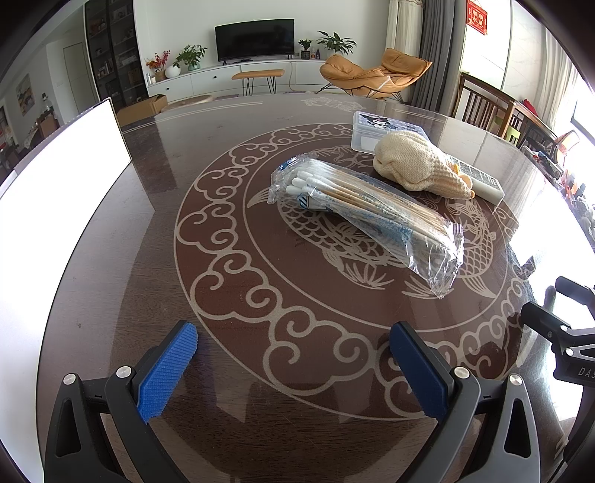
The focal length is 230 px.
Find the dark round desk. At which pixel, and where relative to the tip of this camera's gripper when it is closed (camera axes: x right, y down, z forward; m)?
(156, 207), offset (-0.118, -0.078, 0.040)

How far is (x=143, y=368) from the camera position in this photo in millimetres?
64

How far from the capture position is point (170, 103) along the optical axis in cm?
199.7

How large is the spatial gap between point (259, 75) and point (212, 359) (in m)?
2.404

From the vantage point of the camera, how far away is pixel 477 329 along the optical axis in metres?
0.106

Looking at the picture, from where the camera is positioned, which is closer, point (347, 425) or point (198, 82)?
point (347, 425)

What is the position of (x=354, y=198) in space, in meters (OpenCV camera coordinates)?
(0.038, -0.036, 0.134)

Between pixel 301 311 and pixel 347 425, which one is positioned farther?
pixel 301 311

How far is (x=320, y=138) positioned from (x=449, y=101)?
7.911 feet

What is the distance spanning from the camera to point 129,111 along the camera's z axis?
173.8cm

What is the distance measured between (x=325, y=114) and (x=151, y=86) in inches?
114.01

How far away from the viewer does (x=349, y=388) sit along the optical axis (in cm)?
9.4

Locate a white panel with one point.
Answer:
(55, 175)

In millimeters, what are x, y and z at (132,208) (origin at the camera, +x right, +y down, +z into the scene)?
(-149, -45, 173)

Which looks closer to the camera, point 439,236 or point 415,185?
point 439,236

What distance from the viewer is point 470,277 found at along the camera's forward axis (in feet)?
0.422

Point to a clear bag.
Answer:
(366, 213)

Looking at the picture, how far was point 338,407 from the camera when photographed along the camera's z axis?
0.089 m

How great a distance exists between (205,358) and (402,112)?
493 mm

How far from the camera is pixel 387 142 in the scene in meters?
0.165
